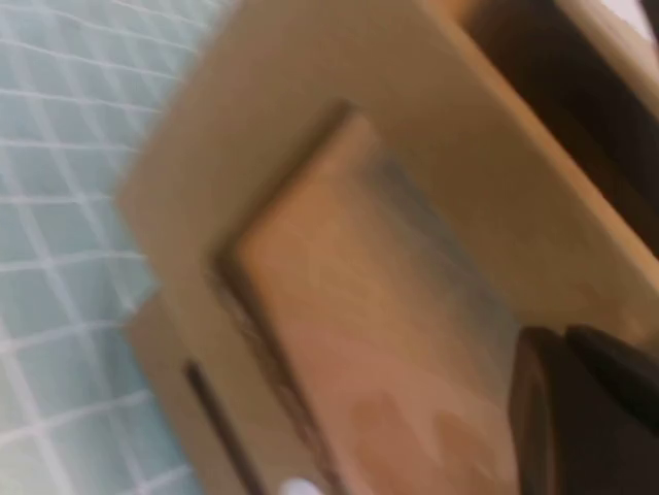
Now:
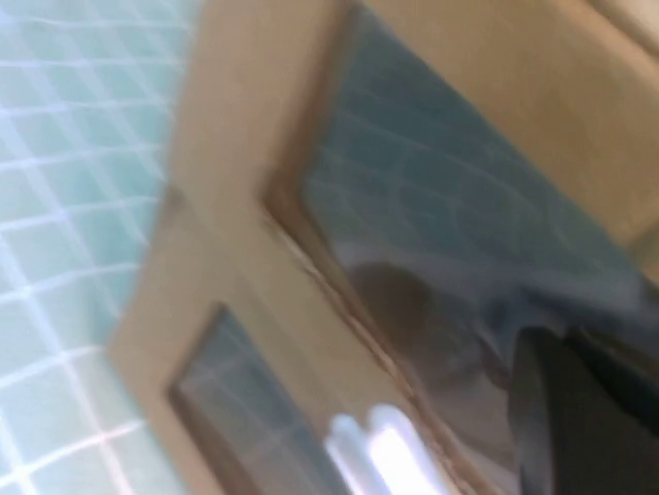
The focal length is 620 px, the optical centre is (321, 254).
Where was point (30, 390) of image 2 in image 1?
[46, 358]
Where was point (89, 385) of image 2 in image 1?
[98, 361]
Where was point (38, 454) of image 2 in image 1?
[55, 420]
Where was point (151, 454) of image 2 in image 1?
[155, 432]
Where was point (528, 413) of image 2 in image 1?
on the gripper
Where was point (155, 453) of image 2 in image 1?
[158, 432]
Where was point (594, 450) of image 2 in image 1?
on the gripper
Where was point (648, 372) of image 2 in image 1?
on the gripper
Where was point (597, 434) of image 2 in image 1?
on the gripper
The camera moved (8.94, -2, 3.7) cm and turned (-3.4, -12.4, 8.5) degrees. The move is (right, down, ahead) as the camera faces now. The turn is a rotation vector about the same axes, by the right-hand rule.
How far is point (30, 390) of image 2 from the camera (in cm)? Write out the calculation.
In image 1: (46, 358)
Lens distortion: small
With the camera's turn undone = (46, 358) rotated by (3.4, 12.4, -8.5) degrees = (210, 342)
Parallax in x = 210 - 30 = 180 px
Pixels from centre = 210 - 321 = -111 px
Depth = (focal length * move right - pixels from centre * move ahead) / parallax = (620 * 8.94 - (-111) * 3.7) / 180 = (5542.8 - (-410.7)) / 180 = 5953.5 / 180 = 33.1 cm
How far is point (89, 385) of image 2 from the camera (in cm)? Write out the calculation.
In image 1: (98, 361)
Lens distortion: small
With the camera's turn undone = (98, 361) rotated by (3.4, 12.4, -8.5) degrees = (256, 339)
Parallax in x = 256 - 89 = 167 px
Pixels from centre = 256 - 321 = -65 px
Depth = (focal length * move right - pixels from centre * move ahead) / parallax = (620 * 8.94 - (-65) * 3.7) / 167 = (5542.8 - (-240.5)) / 167 = 5783.3 / 167 = 34.6 cm
